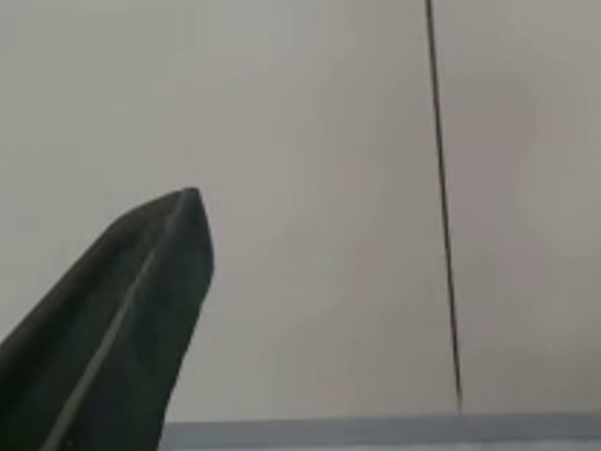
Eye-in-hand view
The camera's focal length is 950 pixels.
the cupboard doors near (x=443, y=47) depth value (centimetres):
52.4
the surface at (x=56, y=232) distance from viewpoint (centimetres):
66.5
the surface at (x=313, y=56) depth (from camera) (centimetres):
54.1
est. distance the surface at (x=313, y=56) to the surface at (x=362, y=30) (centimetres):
3.3
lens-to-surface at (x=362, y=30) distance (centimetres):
52.4
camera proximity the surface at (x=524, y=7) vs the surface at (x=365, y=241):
surface at (x=524, y=7)
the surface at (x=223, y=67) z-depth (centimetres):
55.5
